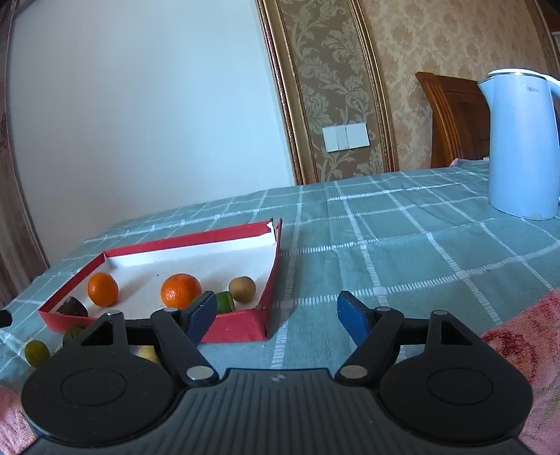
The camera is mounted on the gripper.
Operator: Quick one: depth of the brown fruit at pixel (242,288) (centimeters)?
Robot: 24.0 cm
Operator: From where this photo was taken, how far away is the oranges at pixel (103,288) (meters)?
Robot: 0.267 m
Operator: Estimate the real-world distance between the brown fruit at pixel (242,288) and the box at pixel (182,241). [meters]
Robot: 0.181 m
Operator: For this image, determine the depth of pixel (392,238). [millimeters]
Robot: 314 mm
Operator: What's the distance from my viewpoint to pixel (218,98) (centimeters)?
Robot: 84.2 cm
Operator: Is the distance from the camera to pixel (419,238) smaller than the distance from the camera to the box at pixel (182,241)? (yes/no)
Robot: yes
